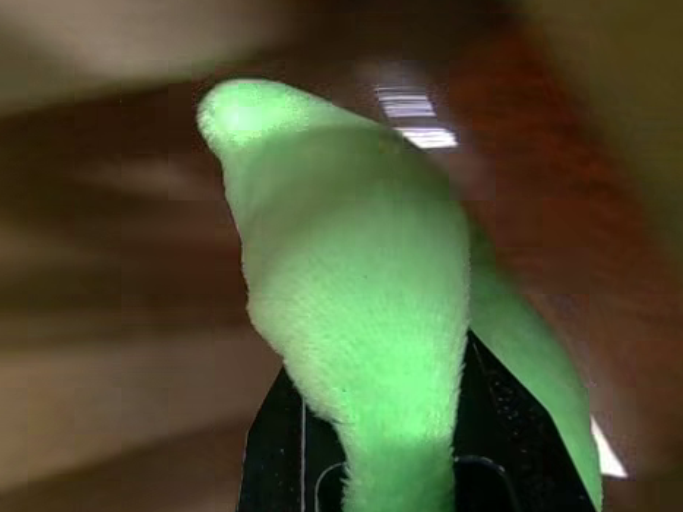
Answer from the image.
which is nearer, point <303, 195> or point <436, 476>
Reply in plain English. Should be point <436, 476>.
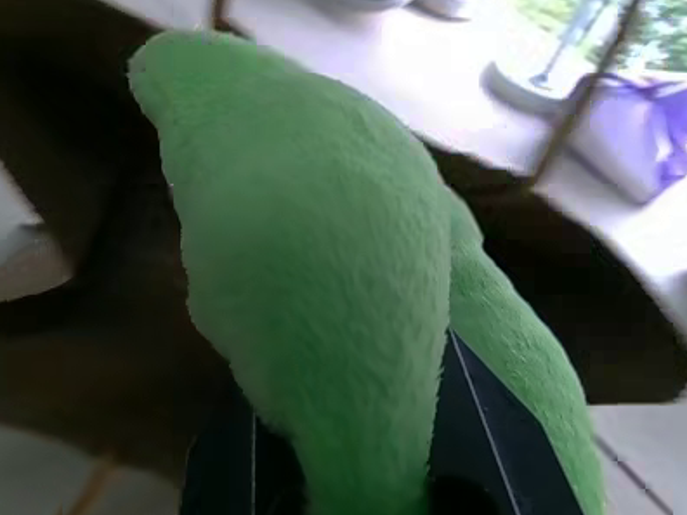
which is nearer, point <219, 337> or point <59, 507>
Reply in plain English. Should be point <219, 337>.
